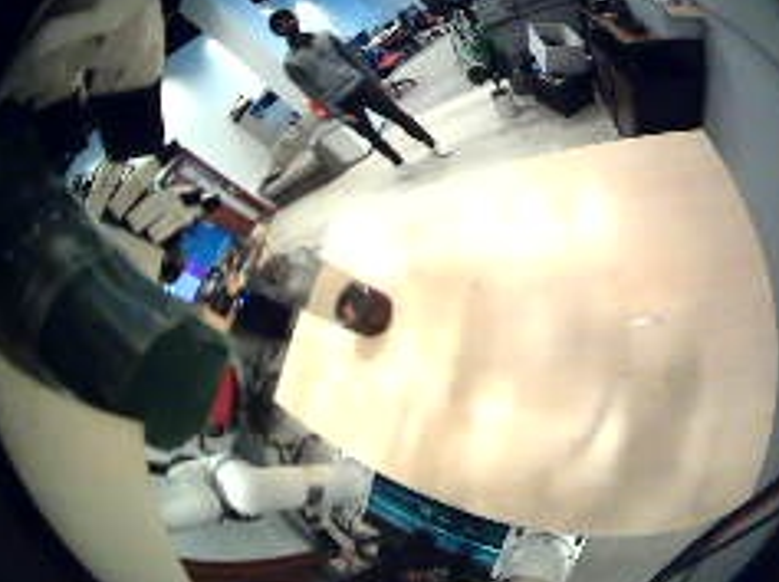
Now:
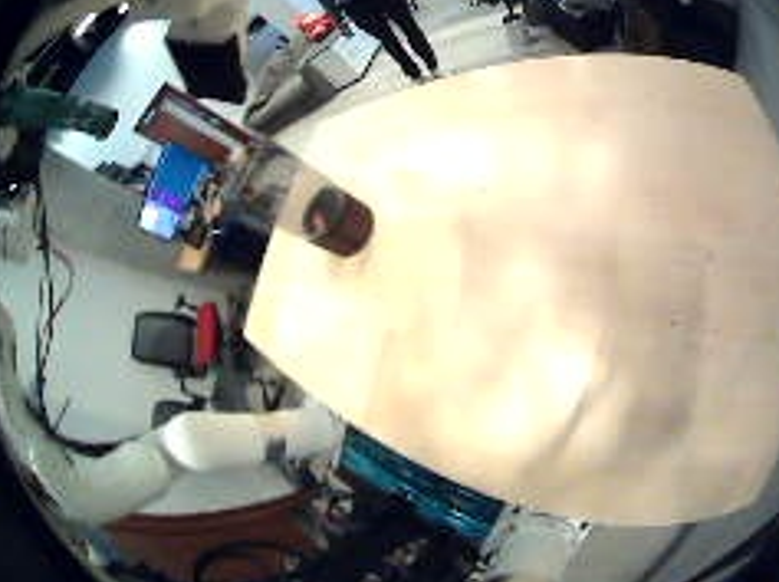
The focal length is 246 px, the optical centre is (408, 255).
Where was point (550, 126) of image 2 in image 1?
[534, 219]
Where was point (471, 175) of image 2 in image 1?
[473, 266]
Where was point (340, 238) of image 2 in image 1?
[367, 323]
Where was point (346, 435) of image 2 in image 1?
[374, 485]
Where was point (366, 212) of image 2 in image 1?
[387, 300]
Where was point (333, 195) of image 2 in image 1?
[359, 289]
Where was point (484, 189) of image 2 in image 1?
[485, 278]
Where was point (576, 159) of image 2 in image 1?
[556, 247]
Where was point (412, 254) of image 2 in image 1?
[430, 334]
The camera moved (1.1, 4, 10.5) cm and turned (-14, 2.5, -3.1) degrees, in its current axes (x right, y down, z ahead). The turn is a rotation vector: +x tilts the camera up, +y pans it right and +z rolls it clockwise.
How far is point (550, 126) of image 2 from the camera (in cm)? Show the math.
Match in image 1: (534, 219)
Lens distortion: too large to triangulate
Depth ≈ 33.7 cm
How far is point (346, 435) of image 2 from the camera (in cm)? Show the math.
Match in image 1: (374, 485)
Lens distortion: too large to triangulate
Depth ≈ 41.7 cm
